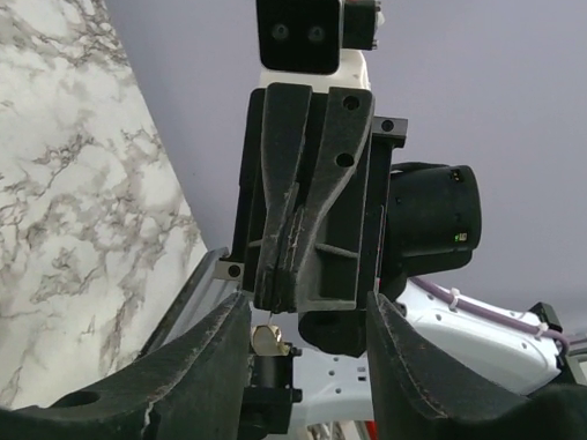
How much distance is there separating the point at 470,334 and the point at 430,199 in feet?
0.479

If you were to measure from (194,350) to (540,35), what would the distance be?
65.2 cm

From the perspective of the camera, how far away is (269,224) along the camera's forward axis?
177 mm

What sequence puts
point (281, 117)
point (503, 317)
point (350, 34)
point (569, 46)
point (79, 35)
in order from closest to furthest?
point (281, 117)
point (350, 34)
point (503, 317)
point (79, 35)
point (569, 46)

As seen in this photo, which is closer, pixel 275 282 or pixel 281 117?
pixel 275 282

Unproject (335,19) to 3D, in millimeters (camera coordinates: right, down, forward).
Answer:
(21, -97, 244)

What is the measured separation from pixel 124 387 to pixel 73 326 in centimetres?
39.3

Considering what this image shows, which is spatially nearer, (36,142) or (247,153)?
(247,153)

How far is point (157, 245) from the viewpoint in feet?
1.996

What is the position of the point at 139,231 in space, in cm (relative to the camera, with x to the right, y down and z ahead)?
(-17.1, 1.4, 57.4)

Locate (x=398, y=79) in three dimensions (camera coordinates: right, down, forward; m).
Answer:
(0.137, -0.183, 0.651)

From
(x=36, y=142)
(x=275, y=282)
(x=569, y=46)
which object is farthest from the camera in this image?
(x=569, y=46)

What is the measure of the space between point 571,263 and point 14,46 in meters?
0.733

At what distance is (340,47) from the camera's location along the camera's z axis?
255mm

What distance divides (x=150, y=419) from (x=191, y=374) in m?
0.022

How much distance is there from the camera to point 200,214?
76.1 centimetres

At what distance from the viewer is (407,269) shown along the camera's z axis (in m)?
0.335

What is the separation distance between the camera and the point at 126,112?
0.617m

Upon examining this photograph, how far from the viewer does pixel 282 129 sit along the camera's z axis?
8.78 inches

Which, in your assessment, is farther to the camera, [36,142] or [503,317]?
[36,142]

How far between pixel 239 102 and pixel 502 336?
0.459 meters

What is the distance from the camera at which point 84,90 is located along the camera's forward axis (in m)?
0.544

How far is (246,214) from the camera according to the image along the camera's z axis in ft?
0.830
